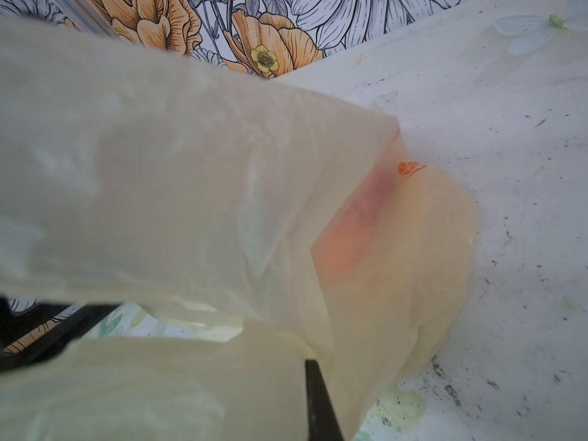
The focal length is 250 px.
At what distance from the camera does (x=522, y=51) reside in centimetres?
28.2

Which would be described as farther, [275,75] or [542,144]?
[275,75]

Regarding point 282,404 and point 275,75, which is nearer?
point 282,404

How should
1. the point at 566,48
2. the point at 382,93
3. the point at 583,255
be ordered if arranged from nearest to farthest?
the point at 583,255, the point at 566,48, the point at 382,93

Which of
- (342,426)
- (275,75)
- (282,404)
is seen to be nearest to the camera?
(282,404)

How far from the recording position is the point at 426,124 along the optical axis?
0.980ft

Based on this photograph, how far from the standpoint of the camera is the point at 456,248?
209 millimetres

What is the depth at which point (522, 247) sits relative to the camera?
18.8 centimetres

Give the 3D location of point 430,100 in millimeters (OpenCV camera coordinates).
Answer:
(175, -142, 315)

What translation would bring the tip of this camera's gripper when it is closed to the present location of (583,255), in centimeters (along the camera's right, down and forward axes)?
(20.5, -3.2, 7.6)

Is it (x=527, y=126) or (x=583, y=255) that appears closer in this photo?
(x=583, y=255)

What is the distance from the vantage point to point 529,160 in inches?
8.61

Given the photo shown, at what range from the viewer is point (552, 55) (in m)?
0.260

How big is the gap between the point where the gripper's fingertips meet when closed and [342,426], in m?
0.088

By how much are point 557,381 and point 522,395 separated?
2.2cm

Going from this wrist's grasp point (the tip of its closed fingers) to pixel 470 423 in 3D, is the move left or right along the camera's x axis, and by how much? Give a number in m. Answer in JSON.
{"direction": "right", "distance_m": 0.116}

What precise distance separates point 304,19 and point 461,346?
21.63 inches

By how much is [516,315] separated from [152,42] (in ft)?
2.733

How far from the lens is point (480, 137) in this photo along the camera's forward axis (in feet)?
0.834

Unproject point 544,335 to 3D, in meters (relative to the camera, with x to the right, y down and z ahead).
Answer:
(0.171, 0.073, 0.157)

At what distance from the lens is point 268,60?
1.887 ft

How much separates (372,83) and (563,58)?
0.215 meters

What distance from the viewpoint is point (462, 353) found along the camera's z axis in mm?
174

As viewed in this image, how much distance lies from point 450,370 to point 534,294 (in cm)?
8.0

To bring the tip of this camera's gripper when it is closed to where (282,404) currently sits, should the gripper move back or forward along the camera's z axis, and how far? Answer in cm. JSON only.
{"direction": "back", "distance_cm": 2.3}

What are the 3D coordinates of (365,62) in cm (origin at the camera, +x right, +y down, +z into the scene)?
(12.5, -25.3, 43.5)

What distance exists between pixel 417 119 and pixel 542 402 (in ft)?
0.922
